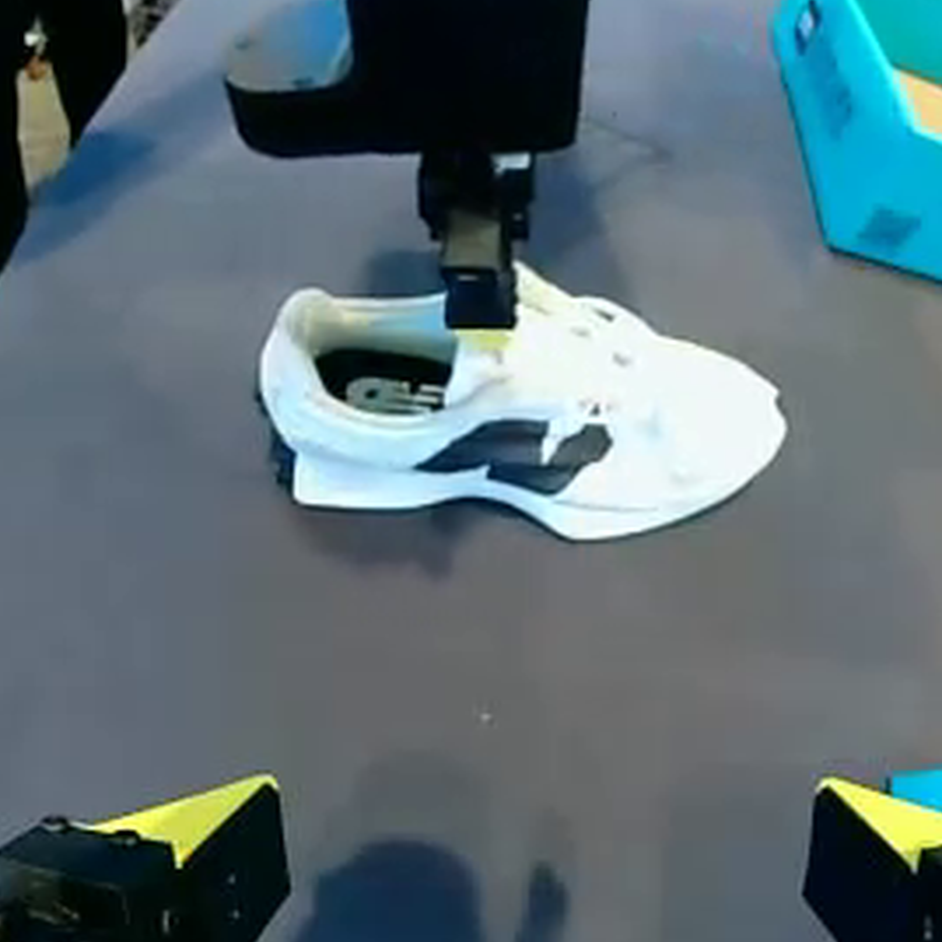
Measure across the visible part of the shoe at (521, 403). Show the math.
Actual size ≈ 12.2 cm
Endpoints: (509, 505), (536, 279)
Apparent size = √((536 - 509)² + (505 - 279)²) = 228 px
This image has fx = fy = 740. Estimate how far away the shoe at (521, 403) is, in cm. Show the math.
Distance = focal length · actual size / apparent size = 740 · 12.2 / 228 = 39.6 cm
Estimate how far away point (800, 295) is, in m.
0.517
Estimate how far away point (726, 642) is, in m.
0.412
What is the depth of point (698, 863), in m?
0.365
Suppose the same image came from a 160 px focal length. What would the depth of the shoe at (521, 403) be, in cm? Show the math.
Distance = focal length · actual size / apparent size = 160 · 12.2 / 228 = 8.6 cm
